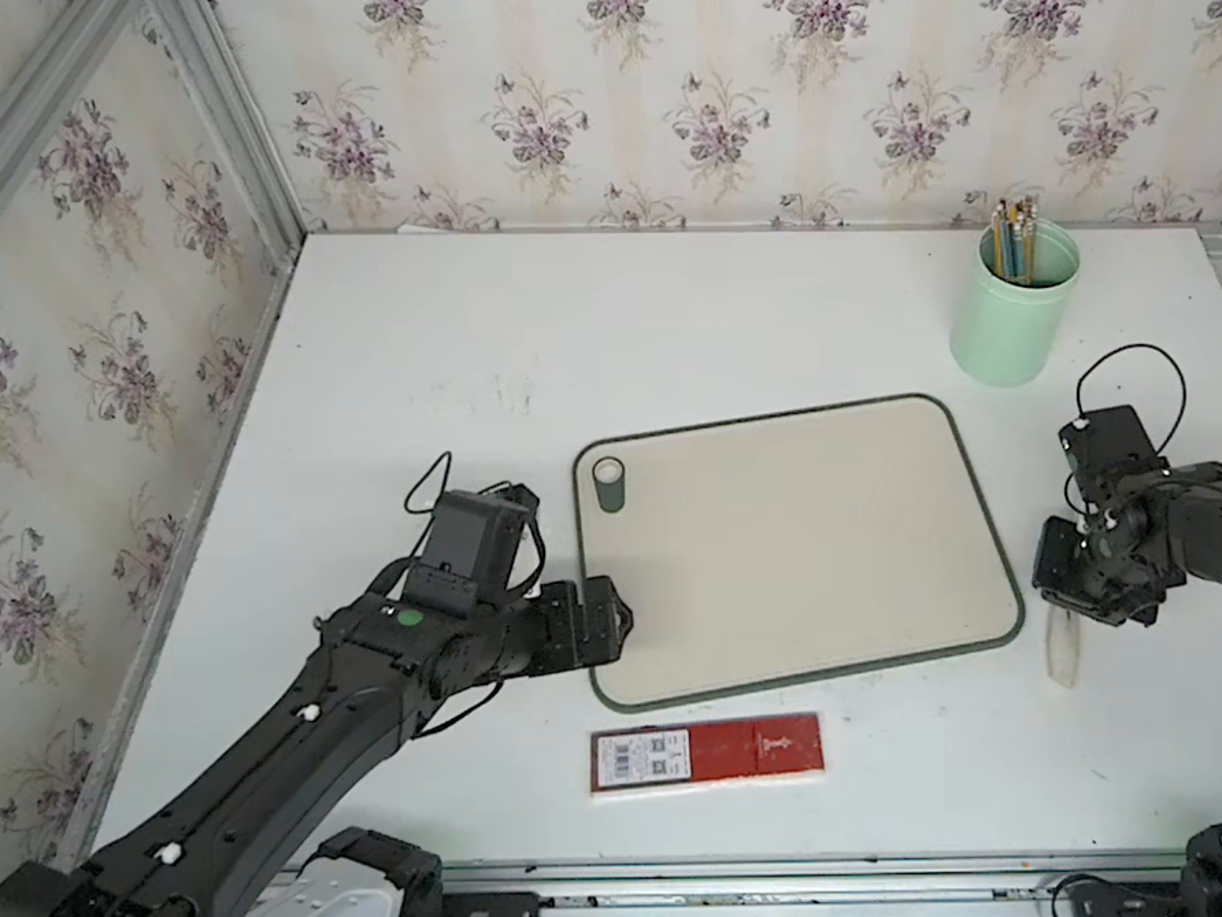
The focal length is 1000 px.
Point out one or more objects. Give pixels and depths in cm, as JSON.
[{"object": "mint green pencil cup", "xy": [1008, 322], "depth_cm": 102.8}, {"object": "beige green-rimmed cutting board", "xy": [804, 542], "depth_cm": 96.6}, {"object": "white cleaver knife", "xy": [1061, 620], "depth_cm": 89.9}, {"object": "red rectangular box", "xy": [740, 749], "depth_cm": 82.6}, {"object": "coloured pencils bundle", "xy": [1013, 225], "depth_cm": 99.3}]
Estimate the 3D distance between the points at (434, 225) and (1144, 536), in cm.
91.2
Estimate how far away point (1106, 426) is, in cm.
77.4
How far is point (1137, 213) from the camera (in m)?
1.272
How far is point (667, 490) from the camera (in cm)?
99.4
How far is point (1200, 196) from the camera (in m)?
1.255
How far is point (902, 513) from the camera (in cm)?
99.2
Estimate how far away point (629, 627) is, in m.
0.833
